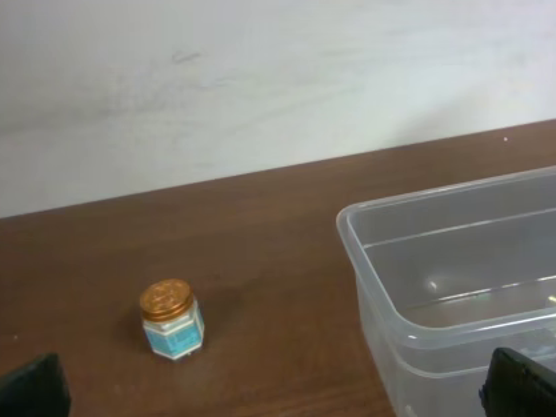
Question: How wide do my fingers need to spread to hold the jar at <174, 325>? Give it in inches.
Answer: 1.6 inches

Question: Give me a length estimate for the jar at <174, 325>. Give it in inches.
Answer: 2.3 inches

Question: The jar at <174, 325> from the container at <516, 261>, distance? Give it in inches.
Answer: 10.5 inches

